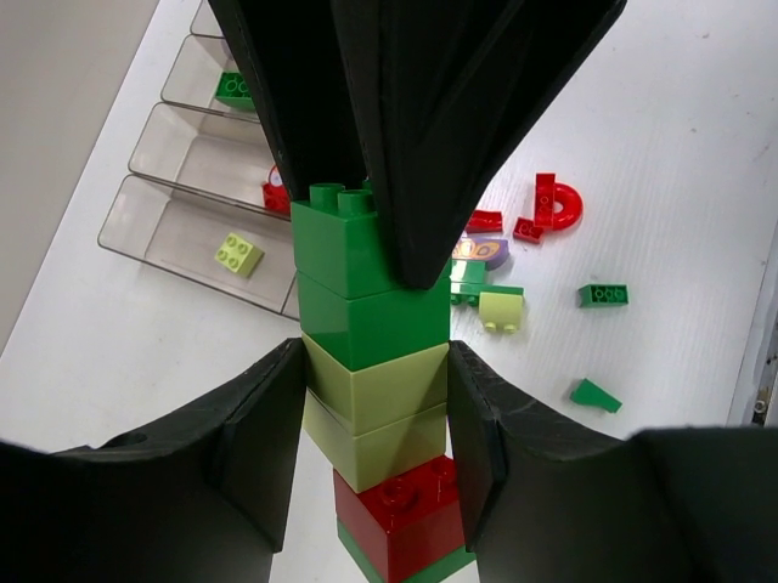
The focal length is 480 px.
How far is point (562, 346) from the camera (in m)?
0.383
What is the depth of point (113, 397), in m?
0.485
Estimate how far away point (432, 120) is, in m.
0.094
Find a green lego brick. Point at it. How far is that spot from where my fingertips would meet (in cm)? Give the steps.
Where the fingertips would meet: pixel (373, 350), depth ~ 14.9 cm
Green lego brick: pixel (368, 458), depth ~ 12.8 cm
Ahead = object depth - fingertip depth = 12.8 - 14.9 = -2.1 cm
Right of the fingertips ~ -0.1 cm
Down from the fingertips ~ 2.7 cm
Straight-line distance = sqrt(ahead**2 + right**2 + down**2) = sqrt((-2.1)**2 + (-0.1)**2 + 2.7**2) = 3.4 cm
